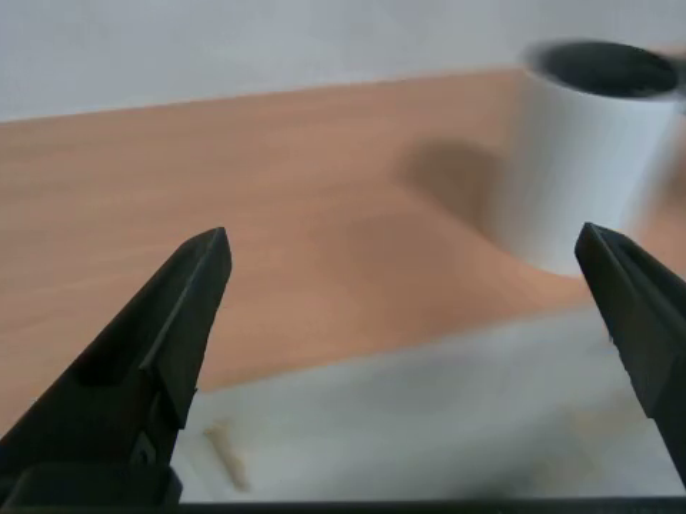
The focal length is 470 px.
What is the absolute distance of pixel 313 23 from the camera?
82.4 centimetres

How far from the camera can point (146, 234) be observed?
572mm

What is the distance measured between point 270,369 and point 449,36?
75.8 centimetres

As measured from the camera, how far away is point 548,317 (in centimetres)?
51.0

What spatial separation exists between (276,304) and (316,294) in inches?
1.66

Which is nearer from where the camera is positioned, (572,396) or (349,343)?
(349,343)

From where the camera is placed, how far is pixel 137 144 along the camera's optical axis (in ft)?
2.418

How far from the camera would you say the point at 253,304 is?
480mm

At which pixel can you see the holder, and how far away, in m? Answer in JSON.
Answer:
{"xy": [588, 157], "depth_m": 0.408}

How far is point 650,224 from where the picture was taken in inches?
21.92

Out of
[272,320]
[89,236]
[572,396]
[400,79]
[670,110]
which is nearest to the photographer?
[670,110]

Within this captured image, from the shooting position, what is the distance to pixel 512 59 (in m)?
0.958

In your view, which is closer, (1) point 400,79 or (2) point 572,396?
(2) point 572,396

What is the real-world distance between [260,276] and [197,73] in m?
0.502

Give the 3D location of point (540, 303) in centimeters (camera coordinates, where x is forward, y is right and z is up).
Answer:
(46.9, 20.6, -4.8)

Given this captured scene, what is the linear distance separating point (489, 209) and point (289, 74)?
19.33 inches

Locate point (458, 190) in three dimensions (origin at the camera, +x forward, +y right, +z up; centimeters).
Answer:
(62.1, 15.6, 8.9)

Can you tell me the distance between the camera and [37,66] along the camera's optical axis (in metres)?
0.775
